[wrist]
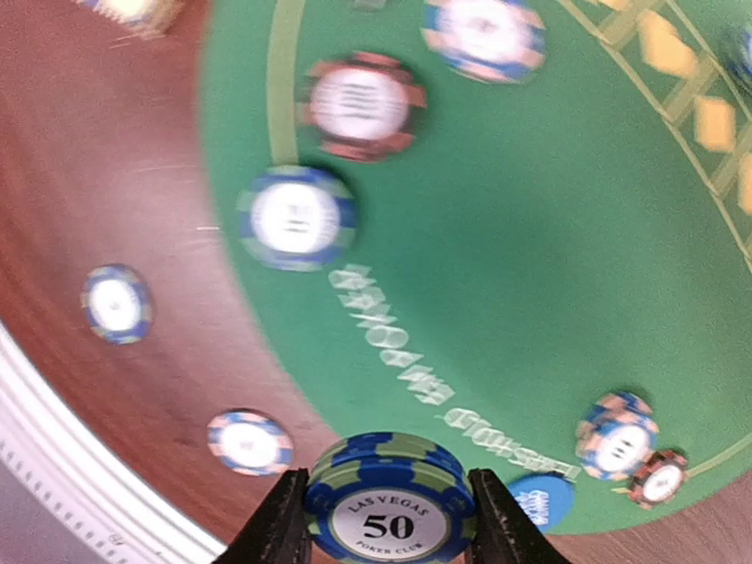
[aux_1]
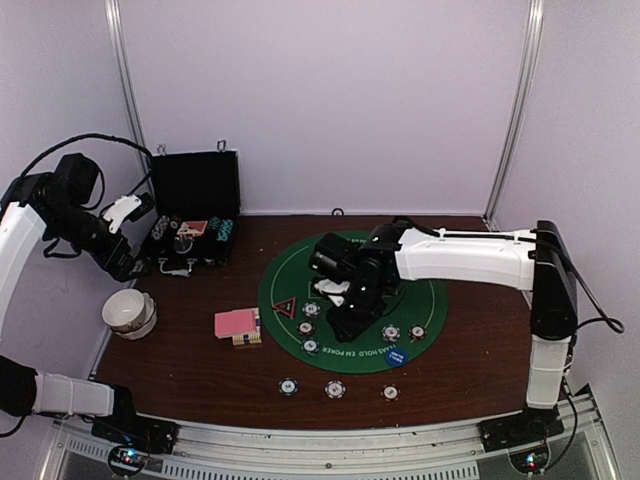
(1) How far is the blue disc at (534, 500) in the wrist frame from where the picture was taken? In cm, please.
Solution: about 17.9 cm
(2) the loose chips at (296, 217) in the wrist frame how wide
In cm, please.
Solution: about 4.5 cm
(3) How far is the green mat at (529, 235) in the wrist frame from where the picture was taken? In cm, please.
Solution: about 15.4 cm
